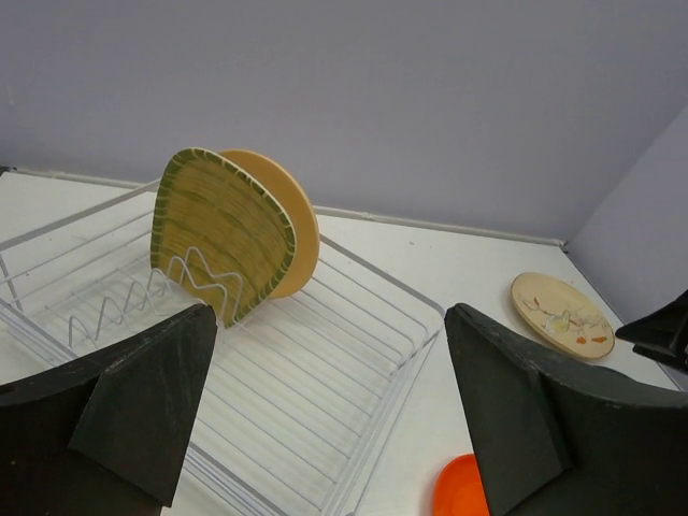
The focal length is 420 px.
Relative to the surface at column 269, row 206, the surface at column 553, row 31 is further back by 26.1 cm.
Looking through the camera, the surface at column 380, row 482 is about 44.9 cm away.
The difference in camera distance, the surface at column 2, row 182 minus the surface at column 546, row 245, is -39.5 cm.
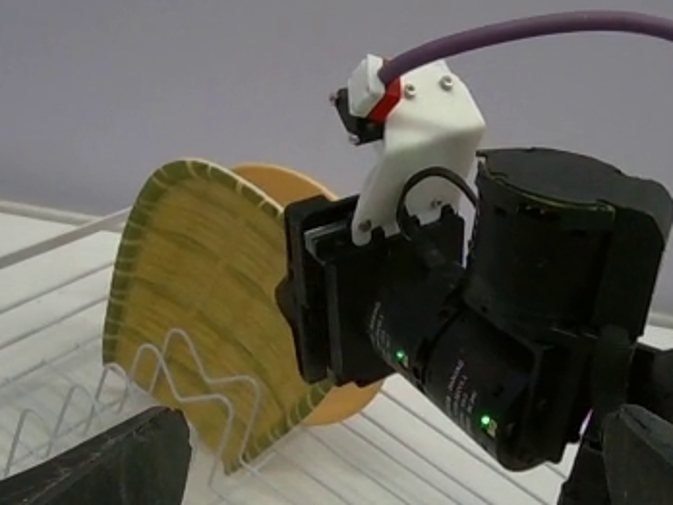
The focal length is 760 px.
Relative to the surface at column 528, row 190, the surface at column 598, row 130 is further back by 51.2 cm.
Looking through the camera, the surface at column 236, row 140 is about 74.6 cm away.
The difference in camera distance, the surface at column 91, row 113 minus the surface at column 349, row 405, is 19.1 cm.
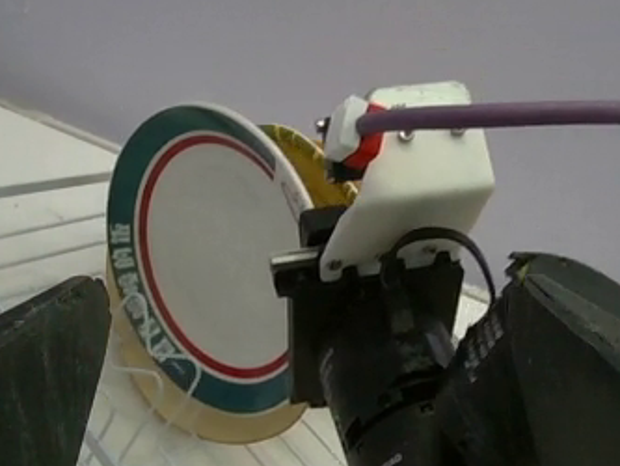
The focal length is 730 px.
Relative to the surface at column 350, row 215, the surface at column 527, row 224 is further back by 58.2 cm.
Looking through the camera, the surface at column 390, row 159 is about 24.6 cm away.
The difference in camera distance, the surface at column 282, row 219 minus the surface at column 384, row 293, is 13.9 cm.
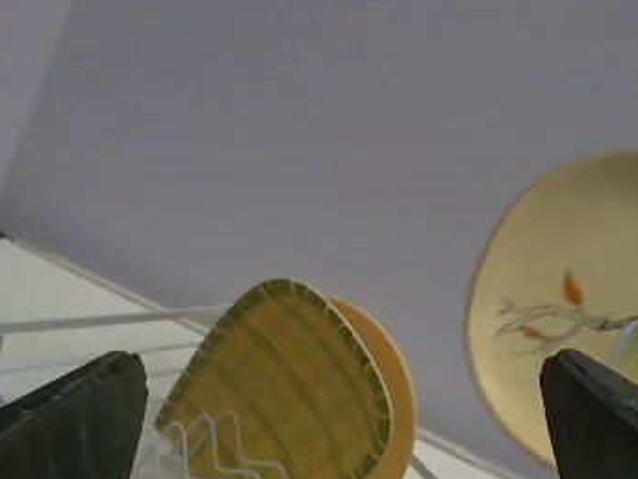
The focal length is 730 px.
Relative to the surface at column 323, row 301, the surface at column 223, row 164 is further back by 25.7 cm.
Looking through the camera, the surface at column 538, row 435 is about 36.3 cm away.
